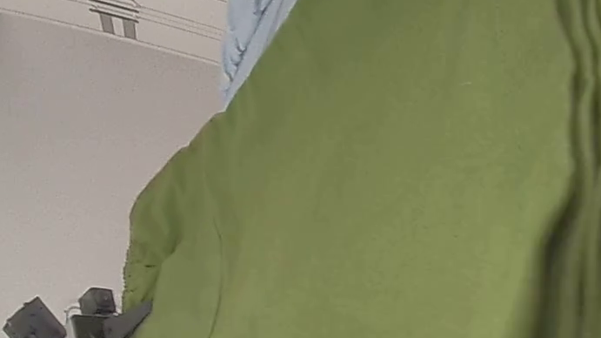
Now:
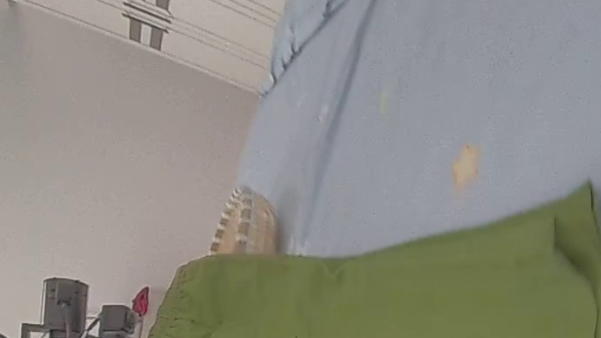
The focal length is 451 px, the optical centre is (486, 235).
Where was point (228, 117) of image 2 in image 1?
[214, 99]
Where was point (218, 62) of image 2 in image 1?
[195, 45]
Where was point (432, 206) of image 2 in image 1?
out of view
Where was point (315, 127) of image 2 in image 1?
hidden
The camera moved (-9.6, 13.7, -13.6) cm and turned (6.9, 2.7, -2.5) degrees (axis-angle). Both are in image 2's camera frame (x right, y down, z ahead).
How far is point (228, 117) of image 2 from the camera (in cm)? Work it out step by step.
In image 1: (214, 99)
Lens distortion: too large to triangulate
Depth by eye ≈ 249.2 cm
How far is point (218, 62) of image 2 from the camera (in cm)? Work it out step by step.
In image 1: (195, 45)
Lens distortion: too large to triangulate
Depth by eye ≈ 213.0 cm
